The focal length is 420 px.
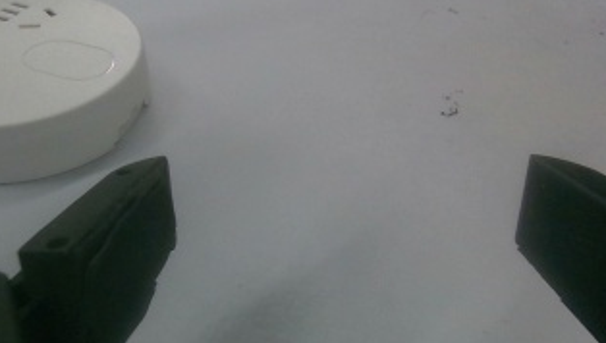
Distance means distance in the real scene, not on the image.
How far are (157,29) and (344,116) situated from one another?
124 mm

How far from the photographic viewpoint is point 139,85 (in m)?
0.180

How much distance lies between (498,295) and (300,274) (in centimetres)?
7.6

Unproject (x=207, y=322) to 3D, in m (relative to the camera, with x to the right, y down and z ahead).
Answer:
(-0.031, 0.049, 0.138)

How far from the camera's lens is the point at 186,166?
7.08 inches

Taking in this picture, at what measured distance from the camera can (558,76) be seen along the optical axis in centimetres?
27.4

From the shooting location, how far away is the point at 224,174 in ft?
0.590

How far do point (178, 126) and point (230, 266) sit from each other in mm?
77

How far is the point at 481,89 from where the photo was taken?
0.250m

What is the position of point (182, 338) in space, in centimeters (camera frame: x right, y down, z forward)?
(-3.8, 5.2, 13.4)

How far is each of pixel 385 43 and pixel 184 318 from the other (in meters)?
0.208

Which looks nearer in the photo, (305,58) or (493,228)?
(493,228)

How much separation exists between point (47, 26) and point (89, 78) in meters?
0.044

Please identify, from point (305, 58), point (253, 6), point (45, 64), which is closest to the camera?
point (45, 64)

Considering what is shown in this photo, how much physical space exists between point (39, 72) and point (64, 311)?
0.133 m

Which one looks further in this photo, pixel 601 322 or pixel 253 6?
pixel 253 6

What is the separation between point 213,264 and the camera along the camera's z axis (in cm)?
15.2

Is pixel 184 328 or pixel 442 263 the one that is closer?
pixel 184 328

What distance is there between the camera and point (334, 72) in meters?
0.241

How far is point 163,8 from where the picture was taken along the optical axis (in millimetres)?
261

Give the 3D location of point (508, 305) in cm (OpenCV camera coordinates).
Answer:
(7.7, 5.0, 15.8)

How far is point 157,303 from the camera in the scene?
0.140m

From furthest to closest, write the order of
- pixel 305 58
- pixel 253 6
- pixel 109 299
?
1. pixel 253 6
2. pixel 305 58
3. pixel 109 299
